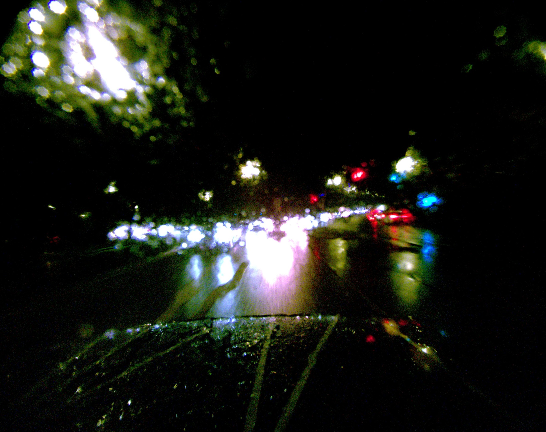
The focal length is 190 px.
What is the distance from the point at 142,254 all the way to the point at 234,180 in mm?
69733

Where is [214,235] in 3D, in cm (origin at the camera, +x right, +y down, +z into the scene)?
(-283, 84, 906)

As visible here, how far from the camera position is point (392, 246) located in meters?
9.43

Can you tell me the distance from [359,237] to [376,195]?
7519 centimetres

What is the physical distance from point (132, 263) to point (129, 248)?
2.10 feet

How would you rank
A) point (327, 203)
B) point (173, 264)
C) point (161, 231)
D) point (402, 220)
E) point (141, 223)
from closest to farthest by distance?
1. point (173, 264)
2. point (402, 220)
3. point (161, 231)
4. point (327, 203)
5. point (141, 223)

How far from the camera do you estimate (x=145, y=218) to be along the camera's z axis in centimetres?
7397

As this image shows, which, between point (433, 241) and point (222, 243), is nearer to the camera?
point (222, 243)

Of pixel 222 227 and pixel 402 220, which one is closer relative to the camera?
pixel 222 227

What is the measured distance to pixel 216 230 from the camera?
9099mm

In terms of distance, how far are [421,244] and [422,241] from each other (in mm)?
1195

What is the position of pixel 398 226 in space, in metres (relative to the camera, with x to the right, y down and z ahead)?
(13.57, 0.87, 20.87)

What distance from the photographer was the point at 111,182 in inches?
335

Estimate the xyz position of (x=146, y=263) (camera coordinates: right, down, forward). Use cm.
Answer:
(-485, 170, 726)

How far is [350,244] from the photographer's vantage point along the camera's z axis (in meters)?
10.5

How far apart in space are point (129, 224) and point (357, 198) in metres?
83.9

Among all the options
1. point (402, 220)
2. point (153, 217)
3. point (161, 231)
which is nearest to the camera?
point (402, 220)

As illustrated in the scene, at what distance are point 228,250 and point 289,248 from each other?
10.2ft

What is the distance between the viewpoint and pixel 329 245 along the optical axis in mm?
10551

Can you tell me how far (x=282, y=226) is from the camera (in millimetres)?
16197

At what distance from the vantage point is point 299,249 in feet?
31.2

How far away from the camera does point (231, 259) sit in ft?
25.4

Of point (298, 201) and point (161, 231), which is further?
point (298, 201)
